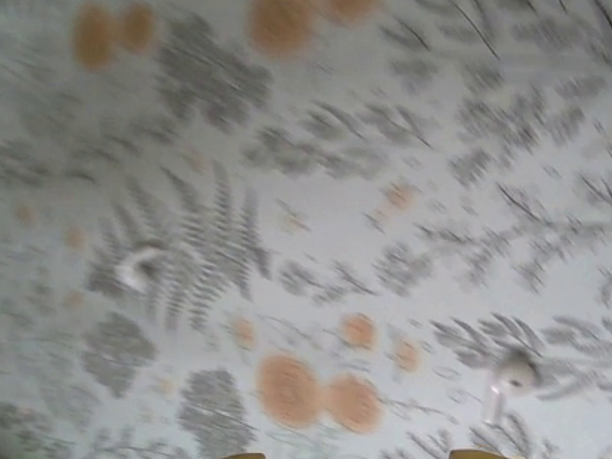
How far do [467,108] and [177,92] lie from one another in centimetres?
17.4

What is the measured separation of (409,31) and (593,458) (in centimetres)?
19.8

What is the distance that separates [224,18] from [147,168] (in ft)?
0.33

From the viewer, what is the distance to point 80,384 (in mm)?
415

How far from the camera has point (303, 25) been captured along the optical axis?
0.29 m

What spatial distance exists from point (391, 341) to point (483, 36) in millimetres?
142

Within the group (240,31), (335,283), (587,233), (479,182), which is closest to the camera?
(587,233)

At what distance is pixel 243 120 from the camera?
0.32 meters

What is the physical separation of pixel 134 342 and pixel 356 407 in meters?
0.16

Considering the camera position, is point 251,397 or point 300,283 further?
point 251,397

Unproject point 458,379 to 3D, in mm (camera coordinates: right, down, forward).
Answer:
(69, 68, 255)

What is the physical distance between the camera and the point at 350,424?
290 mm

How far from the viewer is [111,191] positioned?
1.243 feet

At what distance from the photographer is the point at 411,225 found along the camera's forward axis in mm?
264

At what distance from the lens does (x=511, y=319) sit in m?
0.24

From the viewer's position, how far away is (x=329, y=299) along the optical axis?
0.957 feet

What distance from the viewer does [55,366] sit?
0.43 metres

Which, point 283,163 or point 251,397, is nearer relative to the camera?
point 283,163

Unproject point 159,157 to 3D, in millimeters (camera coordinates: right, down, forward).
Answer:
(-86, -42, 353)

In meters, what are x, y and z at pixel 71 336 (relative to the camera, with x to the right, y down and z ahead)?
(-0.164, 0.076, 0.416)

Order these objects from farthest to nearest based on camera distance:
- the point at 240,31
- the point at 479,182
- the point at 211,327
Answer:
the point at 211,327, the point at 240,31, the point at 479,182

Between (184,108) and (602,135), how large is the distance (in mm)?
222
